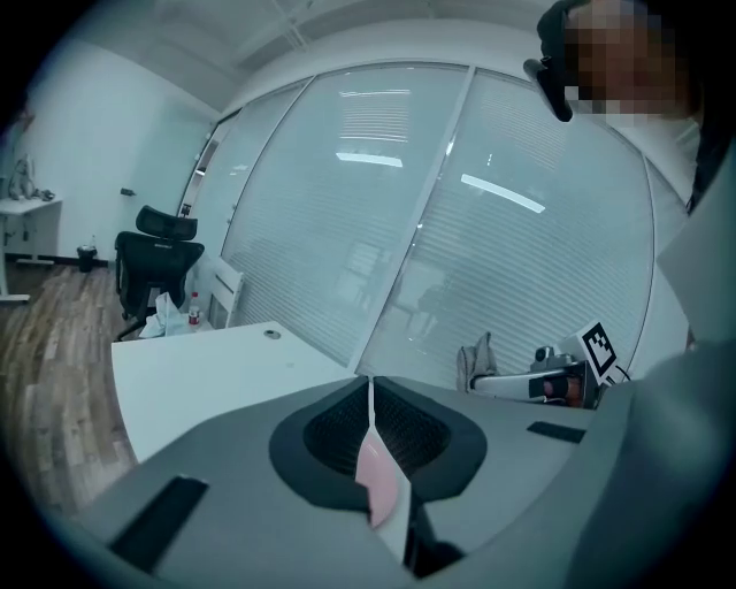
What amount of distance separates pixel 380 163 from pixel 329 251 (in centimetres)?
39.7

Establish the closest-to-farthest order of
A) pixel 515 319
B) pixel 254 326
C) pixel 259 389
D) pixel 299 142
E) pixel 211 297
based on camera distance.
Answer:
pixel 259 389 < pixel 515 319 < pixel 254 326 < pixel 299 142 < pixel 211 297

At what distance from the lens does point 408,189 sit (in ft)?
1.798

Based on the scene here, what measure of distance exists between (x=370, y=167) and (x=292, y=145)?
56.0 centimetres

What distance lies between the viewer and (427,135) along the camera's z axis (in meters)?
0.522

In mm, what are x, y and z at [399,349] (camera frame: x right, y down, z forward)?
(99, 186, 551)

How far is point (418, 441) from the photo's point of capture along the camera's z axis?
2.58 inches

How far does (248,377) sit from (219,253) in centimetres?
98.9

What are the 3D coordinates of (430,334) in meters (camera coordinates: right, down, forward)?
(0.191, 0.130, 0.520)

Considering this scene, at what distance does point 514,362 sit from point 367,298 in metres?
0.527

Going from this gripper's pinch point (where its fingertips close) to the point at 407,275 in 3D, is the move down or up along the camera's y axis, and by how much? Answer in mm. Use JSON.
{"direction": "up", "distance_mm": 108}

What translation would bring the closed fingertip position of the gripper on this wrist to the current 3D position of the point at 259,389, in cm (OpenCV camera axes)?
(-28.5, 19.0, 25.1)

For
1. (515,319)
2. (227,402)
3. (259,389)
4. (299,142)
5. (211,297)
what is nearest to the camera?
(227,402)

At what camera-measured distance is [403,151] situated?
554 millimetres

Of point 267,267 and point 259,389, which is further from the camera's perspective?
point 267,267

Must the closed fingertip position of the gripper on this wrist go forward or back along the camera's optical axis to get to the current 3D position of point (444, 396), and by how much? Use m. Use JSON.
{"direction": "back", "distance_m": 0.035}

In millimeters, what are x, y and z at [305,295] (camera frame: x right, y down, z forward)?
(-262, 10, 684)

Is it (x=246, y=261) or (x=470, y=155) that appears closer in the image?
(x=470, y=155)

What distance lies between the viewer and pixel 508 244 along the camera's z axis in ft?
1.451

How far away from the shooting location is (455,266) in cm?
49.8

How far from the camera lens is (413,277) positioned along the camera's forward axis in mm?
541

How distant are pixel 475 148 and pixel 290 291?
925mm

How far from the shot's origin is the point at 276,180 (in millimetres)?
766

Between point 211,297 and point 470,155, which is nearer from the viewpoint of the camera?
point 470,155

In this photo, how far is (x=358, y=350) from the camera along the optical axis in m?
0.592

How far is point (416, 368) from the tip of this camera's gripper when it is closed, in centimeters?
48.7

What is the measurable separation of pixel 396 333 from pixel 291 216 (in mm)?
672
